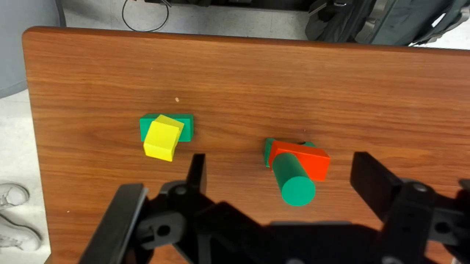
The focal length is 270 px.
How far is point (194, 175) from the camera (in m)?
0.128
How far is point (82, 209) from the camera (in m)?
0.389
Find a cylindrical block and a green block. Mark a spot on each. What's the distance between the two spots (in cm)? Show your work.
Cylindrical block: at (296, 184), depth ≈ 24.1 cm
Green block: at (185, 118), depth ≈ 32.5 cm
Difference in the image plane ≈ 13.2 cm
Depth difference = 32.5 - 24.1 = 8.4 cm
Distance = √(difference in the image plane² + depth difference²) = √(13.2² + 8.4²) = 15.6 cm
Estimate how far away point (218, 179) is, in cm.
37.4
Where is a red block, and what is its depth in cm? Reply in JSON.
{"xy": [314, 158], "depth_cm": 30.0}
